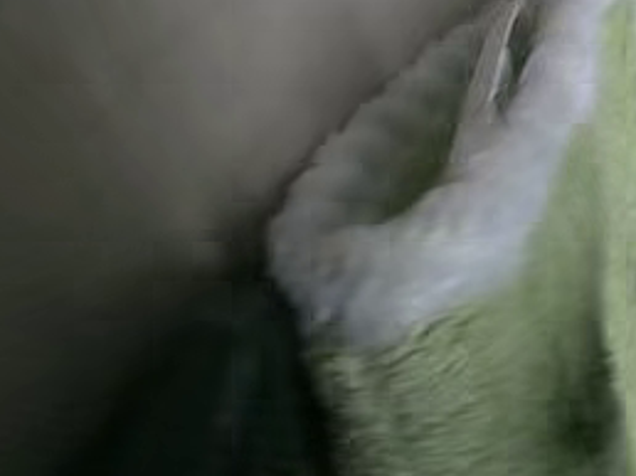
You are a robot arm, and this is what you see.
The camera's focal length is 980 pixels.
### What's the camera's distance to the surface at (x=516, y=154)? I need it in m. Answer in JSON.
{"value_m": 0.092}

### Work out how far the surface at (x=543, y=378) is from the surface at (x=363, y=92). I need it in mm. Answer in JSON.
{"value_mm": 37}

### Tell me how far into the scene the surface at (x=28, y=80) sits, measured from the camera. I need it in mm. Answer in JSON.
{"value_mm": 81}

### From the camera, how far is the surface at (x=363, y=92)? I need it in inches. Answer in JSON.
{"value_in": 4.2}

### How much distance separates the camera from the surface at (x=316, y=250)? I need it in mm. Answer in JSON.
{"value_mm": 91}

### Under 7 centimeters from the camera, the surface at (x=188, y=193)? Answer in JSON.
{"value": false}

